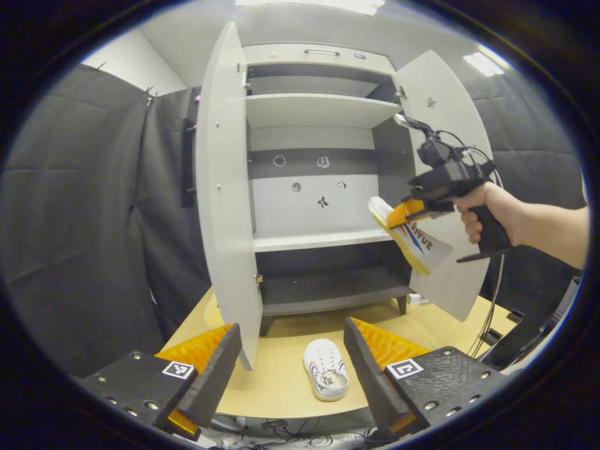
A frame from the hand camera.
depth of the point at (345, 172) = 0.71 meters
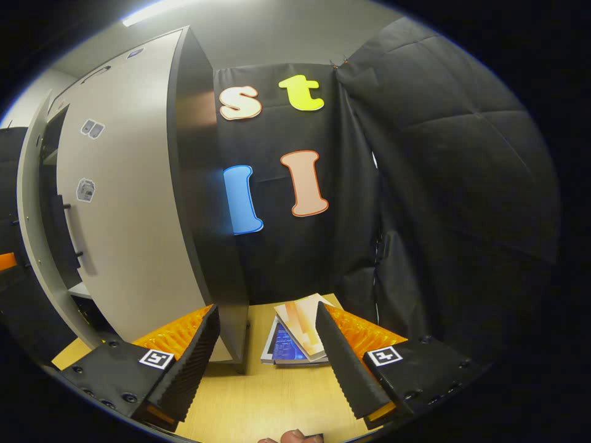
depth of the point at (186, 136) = 0.26 meters
